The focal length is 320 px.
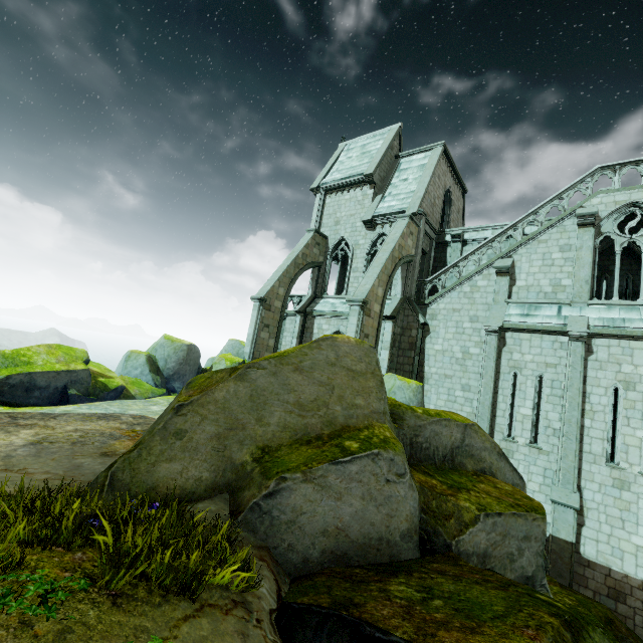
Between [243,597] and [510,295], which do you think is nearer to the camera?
[243,597]

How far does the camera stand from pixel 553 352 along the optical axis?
13.9 meters

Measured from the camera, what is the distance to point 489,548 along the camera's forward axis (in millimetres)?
5457

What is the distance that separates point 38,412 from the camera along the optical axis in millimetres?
8695

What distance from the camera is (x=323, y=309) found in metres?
21.3

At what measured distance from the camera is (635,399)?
1212cm

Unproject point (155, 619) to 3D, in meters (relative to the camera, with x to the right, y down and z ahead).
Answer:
(-1.30, 2.32, 2.51)

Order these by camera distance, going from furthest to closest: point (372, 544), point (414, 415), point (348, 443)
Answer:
1. point (414, 415)
2. point (348, 443)
3. point (372, 544)

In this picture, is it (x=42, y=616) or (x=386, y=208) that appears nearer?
(x=42, y=616)

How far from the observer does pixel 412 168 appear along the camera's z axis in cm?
2242

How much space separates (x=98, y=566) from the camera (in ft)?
9.10

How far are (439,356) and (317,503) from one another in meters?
14.7

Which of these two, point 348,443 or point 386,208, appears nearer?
point 348,443

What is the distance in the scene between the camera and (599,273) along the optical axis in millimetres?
19141

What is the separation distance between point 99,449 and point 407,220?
17058 mm

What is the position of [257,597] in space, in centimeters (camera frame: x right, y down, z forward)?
(-64, 277, 323)

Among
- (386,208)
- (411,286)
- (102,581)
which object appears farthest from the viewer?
(386,208)

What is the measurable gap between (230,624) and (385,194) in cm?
2298

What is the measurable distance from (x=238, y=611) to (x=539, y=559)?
225 inches

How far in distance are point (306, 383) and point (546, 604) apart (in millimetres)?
4416

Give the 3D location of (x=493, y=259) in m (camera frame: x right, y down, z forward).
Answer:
(9.05, -3.25, 16.89)

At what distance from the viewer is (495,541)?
553 centimetres

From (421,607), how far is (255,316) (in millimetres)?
17009
